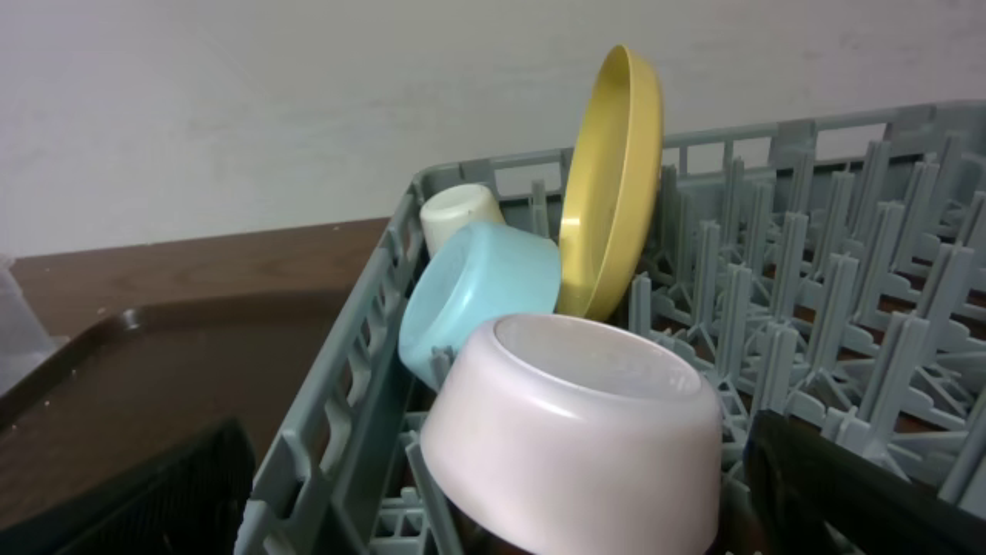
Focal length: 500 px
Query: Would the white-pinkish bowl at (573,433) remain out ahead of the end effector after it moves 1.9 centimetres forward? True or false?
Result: true
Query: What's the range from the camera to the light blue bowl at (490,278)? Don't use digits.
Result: twenty-six centimetres
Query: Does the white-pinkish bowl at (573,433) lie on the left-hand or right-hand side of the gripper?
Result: right
